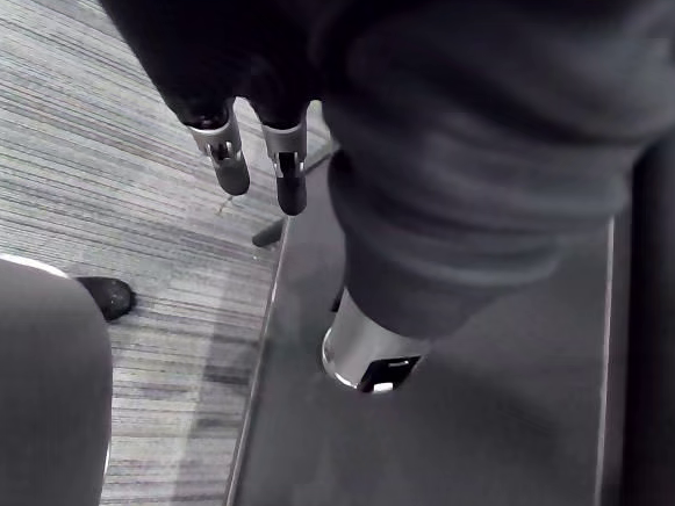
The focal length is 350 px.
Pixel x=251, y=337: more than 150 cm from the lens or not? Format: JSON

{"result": false}

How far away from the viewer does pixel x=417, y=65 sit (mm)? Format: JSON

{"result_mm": 53}

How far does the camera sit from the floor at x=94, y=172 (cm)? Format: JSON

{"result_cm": 54}

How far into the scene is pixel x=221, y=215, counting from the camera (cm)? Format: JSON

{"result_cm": 63}

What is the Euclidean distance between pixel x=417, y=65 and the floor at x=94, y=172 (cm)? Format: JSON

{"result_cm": 63}

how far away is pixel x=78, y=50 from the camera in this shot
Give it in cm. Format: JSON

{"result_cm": 54}

